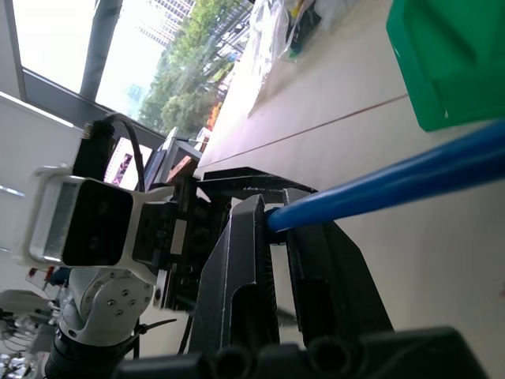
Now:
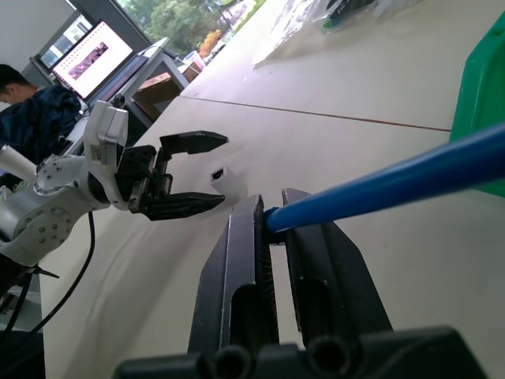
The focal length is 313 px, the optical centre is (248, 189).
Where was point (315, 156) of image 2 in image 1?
[318, 165]
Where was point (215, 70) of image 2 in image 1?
[219, 133]
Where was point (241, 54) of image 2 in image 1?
[236, 111]
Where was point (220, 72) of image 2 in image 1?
[224, 134]
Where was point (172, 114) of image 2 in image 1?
hidden
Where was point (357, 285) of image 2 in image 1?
on the gripper
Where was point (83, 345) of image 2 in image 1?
out of view
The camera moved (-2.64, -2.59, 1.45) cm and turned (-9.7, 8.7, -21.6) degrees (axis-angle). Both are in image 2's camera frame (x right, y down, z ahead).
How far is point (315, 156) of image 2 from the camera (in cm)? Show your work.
Same point in image 1: (318, 165)
Lens distortion: small
Without the rotation = (318, 165) rotated by (9.7, -8.7, 21.6) degrees = (285, 132)
Disparity in x = 285 - 315 = -30 px
Pixels from centre = 285 - 248 = 37 px
Depth = (focal length · move right - pixels from centre · move ahead) / disparity = (313 · (-2.64) - 37 · 1.45) / (-30) = (-826.32 - 53.65) / (-30) = -879.97 / (-30) = 29.3 cm
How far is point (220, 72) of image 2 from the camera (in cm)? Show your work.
Same point in image 1: (224, 134)
Lens distortion: small
Without the rotation = (224, 134) rotated by (9.7, -8.7, 21.6) degrees = (208, 62)
Disparity in x = 208 - 220 = -12 px
Pixels from centre = 208 - 248 = -40 px
Depth = (focal length · move right - pixels from centre · move ahead) / disparity = (313 · (-2.64) - (-40) · 1.45) / (-12) = (-826.32 - (-58)) / (-12) = -768.32 / (-12) = 64.0 cm
